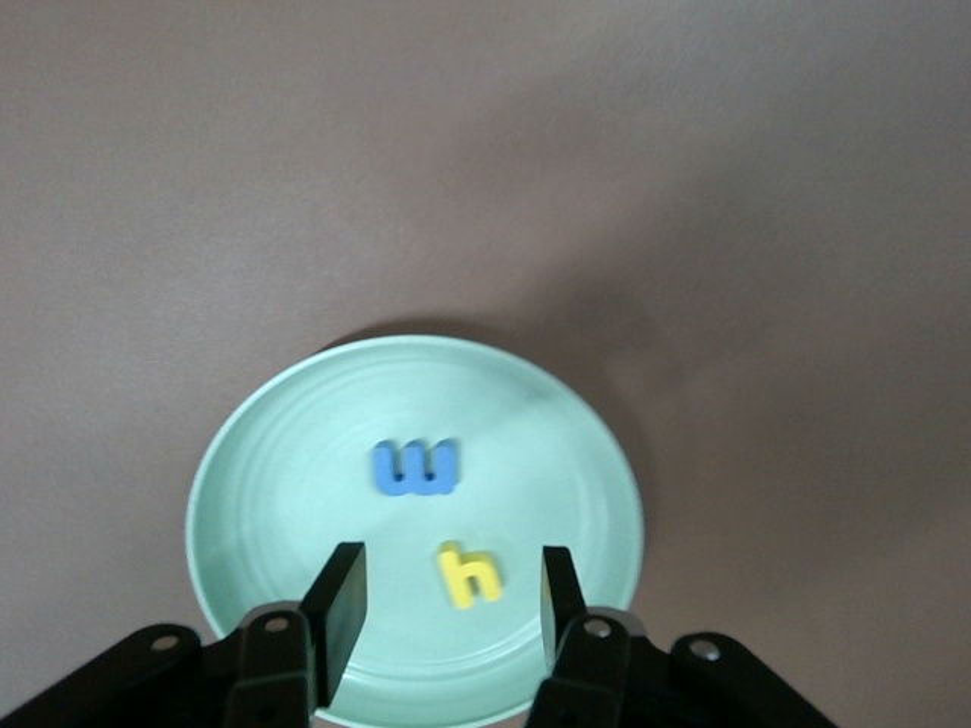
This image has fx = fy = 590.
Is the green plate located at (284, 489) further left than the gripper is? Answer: Yes.
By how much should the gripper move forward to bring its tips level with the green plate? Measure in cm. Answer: 10.8 cm.
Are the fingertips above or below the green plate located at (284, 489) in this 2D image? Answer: Below.
